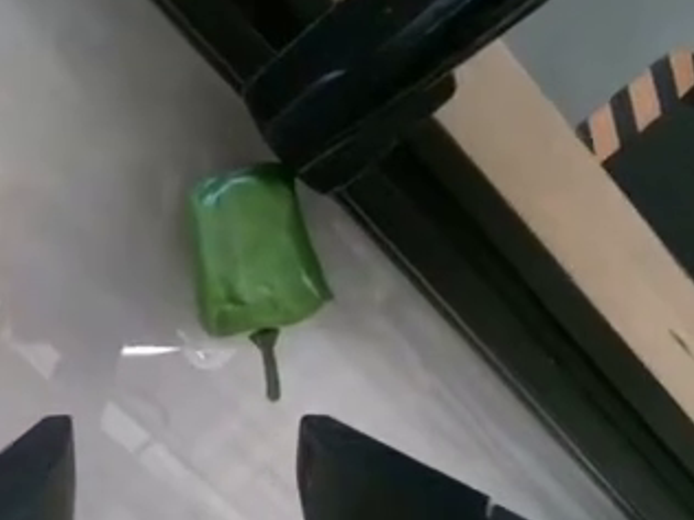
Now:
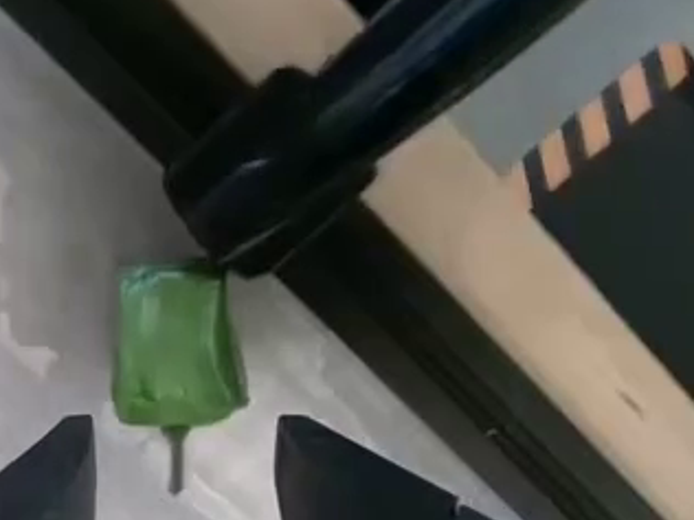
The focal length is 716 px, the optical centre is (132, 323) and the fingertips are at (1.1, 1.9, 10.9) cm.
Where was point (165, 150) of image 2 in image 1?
[245, 68]
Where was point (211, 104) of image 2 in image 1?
[297, 23]
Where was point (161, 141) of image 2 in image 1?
[236, 62]
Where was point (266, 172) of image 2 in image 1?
[344, 82]
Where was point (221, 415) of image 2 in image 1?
[311, 309]
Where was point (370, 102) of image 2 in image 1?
[448, 10]
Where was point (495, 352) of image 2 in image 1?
[555, 271]
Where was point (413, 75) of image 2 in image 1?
out of view
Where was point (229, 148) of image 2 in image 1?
[309, 56]
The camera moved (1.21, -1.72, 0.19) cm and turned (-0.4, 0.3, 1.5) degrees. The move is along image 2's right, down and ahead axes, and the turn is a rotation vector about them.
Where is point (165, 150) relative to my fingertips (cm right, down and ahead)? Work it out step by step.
In image 1: (245, 68)
Lens distortion: small
Corrected for the turn = (245, 68) rotated by (0.4, -0.3, -1.5) degrees = (235, 60)
Disparity in y = 60 − 150 = -90 px
Pixels from centre = 60 − 323 = -263 px
Depth = (focal length × move down − pixels from centre × move ahead) ÷ disparity = (716 × (-1.72) − (-263) × 0.19) ÷ (-90) = (-1231.52 − (-49.97)) ÷ (-90) = -1181.55 ÷ (-90) = 13.1 cm
Right of the camera = (x − centre x) × depth ÷ focal length = (165 − 132) × 13.1 ÷ 716 = 0.6 cm
Down from the camera = (y − centre y) × depth ÷ focal length = (150 − 323) × 13.1 ÷ 716 = -3.2 cm
From the fingertips = (right, down, depth) − fingertips = (0.6, -3.2, 13.1) − (1.1, 1.9, 10.9) = (-0.5, -5.1, 2.2) cm
If I closed now, would that point be between the fingertips? no
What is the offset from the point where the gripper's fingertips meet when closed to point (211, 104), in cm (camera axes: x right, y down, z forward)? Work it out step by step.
In image 1: (297, 23)
Lens distortion: small
Corrected for the turn = (297, 23) rotated by (0.4, -0.3, -1.5) degrees = (286, 13)
Disparity in y = 13 − 104 = -91 px
Pixels from centre = 13 − 323 = -310 px
Depth = (focal length × move down − pixels from centre × move ahead) ÷ disparity = (716 × (-1.72) − (-310) × 0.19) ÷ (-91) = (-1231.52 − (-58.9)) ÷ (-91) = -1172.62 ÷ (-91) = 12.9 cm
Right of the camera = (x − centre x) × depth ÷ focal length = (211 − 132) × 12.9 ÷ 716 = 1.4 cm
Down from the camera = (y − centre y) × depth ÷ focal length = (104 − 323) × 12.9 ÷ 716 = -3.9 cm
From the fingertips = (right, down, depth) − fingertips = (1.4, -3.9, 12.9) − (1.1, 1.9, 10.9) = (0.3, -5.8, 2.0) cm
If I closed now, would that point be between the fingertips? no
